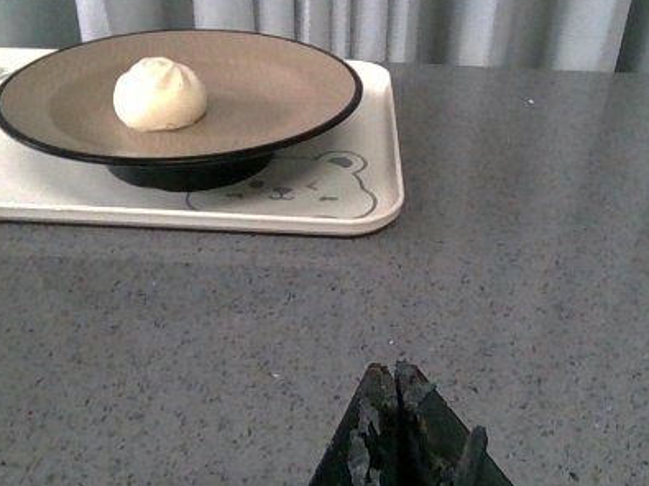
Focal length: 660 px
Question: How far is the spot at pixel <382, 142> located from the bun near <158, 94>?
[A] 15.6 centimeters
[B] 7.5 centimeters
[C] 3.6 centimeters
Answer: A

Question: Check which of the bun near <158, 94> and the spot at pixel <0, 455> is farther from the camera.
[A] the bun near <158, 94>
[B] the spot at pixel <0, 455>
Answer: A

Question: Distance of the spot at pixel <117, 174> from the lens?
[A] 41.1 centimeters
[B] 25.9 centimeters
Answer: A

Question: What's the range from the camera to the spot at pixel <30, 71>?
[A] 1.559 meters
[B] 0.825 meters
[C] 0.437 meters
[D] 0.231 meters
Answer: C

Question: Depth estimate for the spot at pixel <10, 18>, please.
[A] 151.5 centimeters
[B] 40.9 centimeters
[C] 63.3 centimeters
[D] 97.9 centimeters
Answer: C

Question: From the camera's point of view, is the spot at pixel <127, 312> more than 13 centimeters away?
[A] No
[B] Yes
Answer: B

